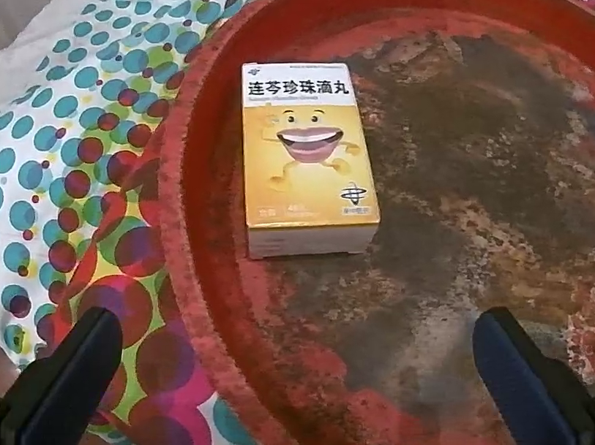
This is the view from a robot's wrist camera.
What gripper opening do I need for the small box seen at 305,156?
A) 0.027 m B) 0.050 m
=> B
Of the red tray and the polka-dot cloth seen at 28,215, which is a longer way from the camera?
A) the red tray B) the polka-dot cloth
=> B
